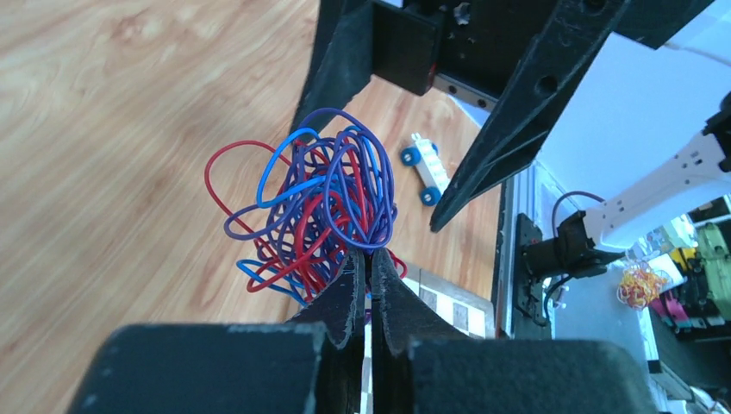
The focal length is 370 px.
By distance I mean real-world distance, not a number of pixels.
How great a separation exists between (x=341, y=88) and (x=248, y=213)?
0.192 m

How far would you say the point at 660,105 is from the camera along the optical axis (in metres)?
0.700

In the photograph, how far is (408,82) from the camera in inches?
8.98

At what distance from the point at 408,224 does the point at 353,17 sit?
1.112 feet

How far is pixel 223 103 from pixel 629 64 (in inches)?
27.32

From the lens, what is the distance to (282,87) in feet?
1.465

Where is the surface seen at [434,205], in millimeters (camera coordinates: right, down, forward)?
(91, -7, 552)

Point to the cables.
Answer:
(321, 203)

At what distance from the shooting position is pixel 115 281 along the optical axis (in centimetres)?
27.2

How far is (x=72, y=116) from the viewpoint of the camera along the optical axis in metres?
0.293

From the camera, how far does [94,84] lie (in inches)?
12.30

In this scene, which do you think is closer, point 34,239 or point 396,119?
point 34,239

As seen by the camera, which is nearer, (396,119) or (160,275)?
(160,275)

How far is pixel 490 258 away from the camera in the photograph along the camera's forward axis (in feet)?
1.968

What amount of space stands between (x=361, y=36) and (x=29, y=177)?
0.255m

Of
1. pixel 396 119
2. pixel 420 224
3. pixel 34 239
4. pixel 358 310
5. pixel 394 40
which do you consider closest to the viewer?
pixel 358 310

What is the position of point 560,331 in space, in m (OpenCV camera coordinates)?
(0.328, 0.211, 0.645)

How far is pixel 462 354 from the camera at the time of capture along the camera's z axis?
1.29 inches
